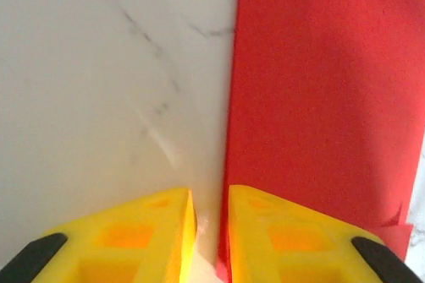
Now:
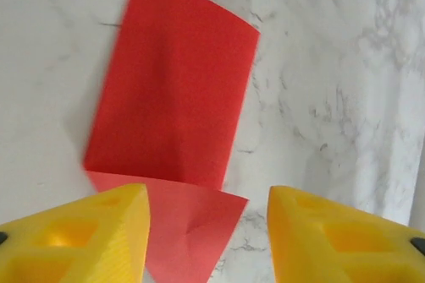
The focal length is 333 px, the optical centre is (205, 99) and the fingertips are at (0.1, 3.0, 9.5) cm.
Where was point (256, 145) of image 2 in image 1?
out of view
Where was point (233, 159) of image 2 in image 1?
[421, 172]
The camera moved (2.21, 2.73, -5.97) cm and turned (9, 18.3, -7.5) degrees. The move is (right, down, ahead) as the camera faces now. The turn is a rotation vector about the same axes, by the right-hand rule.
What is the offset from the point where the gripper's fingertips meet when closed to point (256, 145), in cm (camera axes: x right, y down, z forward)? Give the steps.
In image 1: out of view, so can't triangulate
Depth ≈ 23.9 cm
Right of the camera = (x − centre x) × depth ÷ focal length = (256 − 205) × 23.9 ÷ 333 = 3.7 cm
Down from the camera = (y − centre y) × depth ÷ focal length = (145 − 99) × 23.9 ÷ 333 = 3.3 cm
From the fingertips = (right, down, depth) − fingertips = (3.7, 3.3, 23.9) − (0.1, 3.0, 9.5) = (3.6, 0.3, 14.4) cm
Would the fingertips close on that exact spot? no
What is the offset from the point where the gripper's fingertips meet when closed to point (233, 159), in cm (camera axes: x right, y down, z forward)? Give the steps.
In image 1: (421, 172)
Lens distortion: small
With the camera's turn undone = (421, 172) rotated by (-9, -18.3, 7.5) degrees = (286, 235)
Disparity in y = 235 − 159 = 76 px
Pixels from centre = 235 − 99 = 136 px
Depth = (focal length × move down − pixels from centre × move ahead) ÷ disparity = (333 × 2.73 − 136 × (-5.97)) ÷ 76 = (909.09 − (-811.92)) ÷ 76 = 1721.01 ÷ 76 = 22.6 cm
Right of the camera = (x − centre x) × depth ÷ focal length = (233 − 205) × 22.6 ÷ 333 = 1.9 cm
Down from the camera = (y − centre y) × depth ÷ focal length = (159 − 99) × 22.6 ÷ 333 = 4.1 cm
From the fingertips = (right, down, depth) − fingertips = (1.9, 4.1, 22.6) − (0.1, 3.0, 9.5) = (1.8, 1.1, 13.1) cm
Would the fingertips close on that exact spot? no
